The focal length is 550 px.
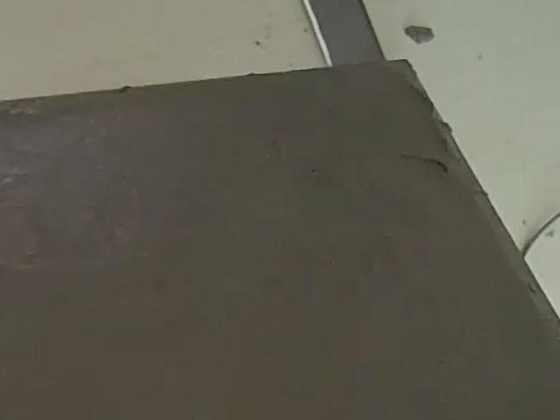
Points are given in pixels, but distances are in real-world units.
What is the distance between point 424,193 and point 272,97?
0.264 m

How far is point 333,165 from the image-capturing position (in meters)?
0.789

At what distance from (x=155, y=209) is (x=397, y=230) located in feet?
1.091

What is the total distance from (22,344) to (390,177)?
502mm

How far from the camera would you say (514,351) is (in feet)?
2.034

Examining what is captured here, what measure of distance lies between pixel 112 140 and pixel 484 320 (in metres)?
0.565

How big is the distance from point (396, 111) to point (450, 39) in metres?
0.278

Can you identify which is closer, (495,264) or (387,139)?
(495,264)

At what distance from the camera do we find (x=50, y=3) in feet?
3.533

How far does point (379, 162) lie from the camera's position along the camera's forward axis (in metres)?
0.775

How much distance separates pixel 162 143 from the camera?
810mm

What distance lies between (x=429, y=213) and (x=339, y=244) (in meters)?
0.129

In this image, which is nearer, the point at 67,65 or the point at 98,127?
the point at 98,127

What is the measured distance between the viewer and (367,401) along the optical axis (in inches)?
25.64

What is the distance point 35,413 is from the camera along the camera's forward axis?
567mm

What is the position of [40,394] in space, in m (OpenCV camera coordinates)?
(-0.249, 0.192, 0.583)

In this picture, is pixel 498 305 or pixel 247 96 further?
pixel 247 96

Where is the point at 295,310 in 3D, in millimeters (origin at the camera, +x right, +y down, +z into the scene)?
(21, 133, 728)

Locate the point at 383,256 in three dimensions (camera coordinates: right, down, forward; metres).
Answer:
(0.139, 0.062, 0.729)

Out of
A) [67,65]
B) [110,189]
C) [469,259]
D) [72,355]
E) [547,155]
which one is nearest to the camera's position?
[72,355]

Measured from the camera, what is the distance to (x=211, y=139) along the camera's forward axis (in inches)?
31.97

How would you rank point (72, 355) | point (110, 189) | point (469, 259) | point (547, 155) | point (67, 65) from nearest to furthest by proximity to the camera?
point (72, 355) → point (469, 259) → point (110, 189) → point (547, 155) → point (67, 65)

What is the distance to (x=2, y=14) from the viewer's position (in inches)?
41.41
